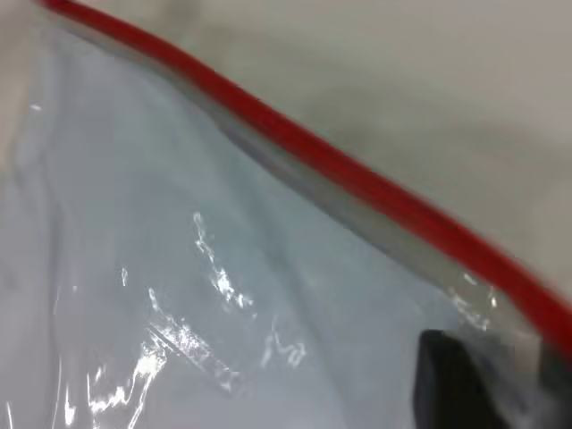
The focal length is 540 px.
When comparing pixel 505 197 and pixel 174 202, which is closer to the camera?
pixel 505 197

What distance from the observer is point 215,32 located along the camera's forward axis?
1.017ft

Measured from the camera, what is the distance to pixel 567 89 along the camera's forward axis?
21.3 centimetres

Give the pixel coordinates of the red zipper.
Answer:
(340, 170)

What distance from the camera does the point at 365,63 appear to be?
0.259 meters

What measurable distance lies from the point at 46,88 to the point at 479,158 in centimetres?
27.3

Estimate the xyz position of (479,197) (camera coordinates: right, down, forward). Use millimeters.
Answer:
(78, -9, 215)

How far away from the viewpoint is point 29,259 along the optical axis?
12.16 inches

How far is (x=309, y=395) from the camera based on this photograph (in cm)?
21.0

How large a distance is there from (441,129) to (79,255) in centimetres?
19.5

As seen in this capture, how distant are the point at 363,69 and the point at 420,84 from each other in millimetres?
30

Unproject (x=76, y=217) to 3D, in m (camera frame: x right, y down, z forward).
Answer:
(-0.114, -0.001, 0.304)

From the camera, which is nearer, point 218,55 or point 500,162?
point 500,162

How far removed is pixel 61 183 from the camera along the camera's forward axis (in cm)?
31.8

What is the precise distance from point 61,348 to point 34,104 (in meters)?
0.164

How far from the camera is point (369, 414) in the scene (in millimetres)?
200

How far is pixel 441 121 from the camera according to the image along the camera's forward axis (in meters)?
0.232

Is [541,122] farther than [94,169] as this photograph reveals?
No
